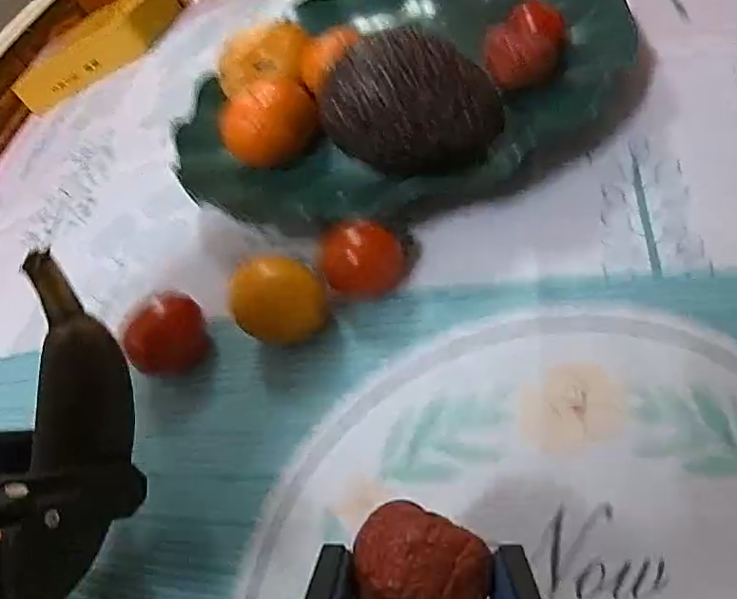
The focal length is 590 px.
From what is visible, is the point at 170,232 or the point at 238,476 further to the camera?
the point at 170,232

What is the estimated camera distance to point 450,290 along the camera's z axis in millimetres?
204

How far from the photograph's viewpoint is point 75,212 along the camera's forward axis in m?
0.361

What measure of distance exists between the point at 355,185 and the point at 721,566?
0.635 ft

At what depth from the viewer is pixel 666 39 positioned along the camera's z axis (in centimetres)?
25.0

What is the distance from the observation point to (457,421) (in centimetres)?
17.4

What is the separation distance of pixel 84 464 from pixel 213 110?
0.718ft

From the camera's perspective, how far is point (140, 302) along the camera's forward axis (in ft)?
0.887

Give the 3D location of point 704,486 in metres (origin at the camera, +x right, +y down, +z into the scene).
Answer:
(0.092, 0.048, 0.134)

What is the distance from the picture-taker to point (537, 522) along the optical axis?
14.7 cm

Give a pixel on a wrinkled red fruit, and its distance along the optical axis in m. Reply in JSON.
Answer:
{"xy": [418, 578], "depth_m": 0.097}

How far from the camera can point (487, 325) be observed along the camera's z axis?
190mm

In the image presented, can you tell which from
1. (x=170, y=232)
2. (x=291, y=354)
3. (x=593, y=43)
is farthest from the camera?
(x=170, y=232)

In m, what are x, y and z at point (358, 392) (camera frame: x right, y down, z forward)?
(-0.003, 0.031, 0.193)

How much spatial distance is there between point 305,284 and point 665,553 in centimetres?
14.3

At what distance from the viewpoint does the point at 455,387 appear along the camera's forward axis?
18.1 cm

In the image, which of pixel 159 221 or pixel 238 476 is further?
pixel 159 221

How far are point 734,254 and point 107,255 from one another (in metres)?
0.305
